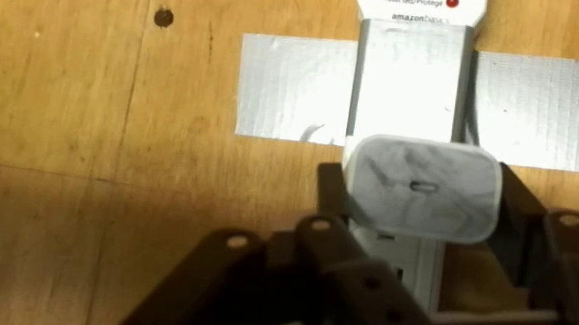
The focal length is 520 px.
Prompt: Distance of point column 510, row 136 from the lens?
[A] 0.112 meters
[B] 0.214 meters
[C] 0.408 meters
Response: [B] 0.214 meters

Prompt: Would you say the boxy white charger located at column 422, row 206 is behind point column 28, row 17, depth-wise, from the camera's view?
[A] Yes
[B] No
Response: [B] No

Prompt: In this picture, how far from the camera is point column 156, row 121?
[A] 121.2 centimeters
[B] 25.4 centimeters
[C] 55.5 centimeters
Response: [B] 25.4 centimeters

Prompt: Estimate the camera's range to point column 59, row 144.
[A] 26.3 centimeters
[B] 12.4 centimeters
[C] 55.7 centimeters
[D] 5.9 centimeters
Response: [A] 26.3 centimeters

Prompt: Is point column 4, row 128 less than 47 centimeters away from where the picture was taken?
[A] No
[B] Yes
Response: [B] Yes

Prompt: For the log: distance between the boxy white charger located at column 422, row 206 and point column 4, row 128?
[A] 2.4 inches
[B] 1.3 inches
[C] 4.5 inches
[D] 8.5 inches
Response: [D] 8.5 inches

